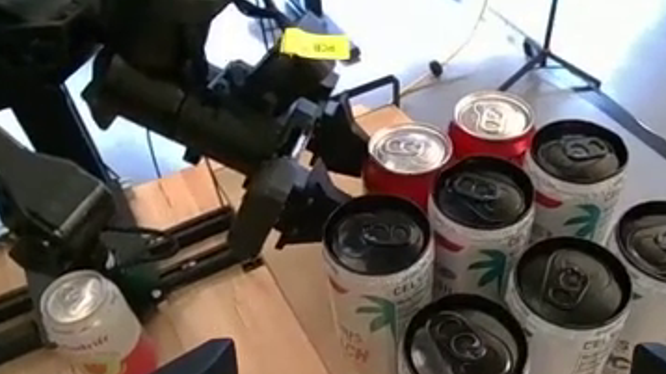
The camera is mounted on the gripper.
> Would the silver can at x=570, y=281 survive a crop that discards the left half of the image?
yes
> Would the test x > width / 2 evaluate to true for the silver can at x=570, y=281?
yes
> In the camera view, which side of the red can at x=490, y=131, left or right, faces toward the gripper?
left
